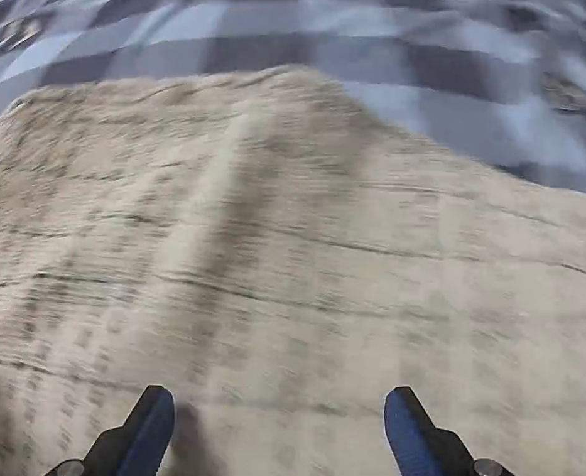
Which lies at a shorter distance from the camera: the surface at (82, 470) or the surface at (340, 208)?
the surface at (82, 470)
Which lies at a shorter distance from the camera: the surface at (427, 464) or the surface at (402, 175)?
the surface at (427, 464)
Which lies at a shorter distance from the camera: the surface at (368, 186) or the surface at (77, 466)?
the surface at (77, 466)
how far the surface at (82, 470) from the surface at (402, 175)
0.195 m
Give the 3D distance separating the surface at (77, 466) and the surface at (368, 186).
0.177 m
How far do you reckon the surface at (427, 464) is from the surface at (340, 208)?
0.134 m
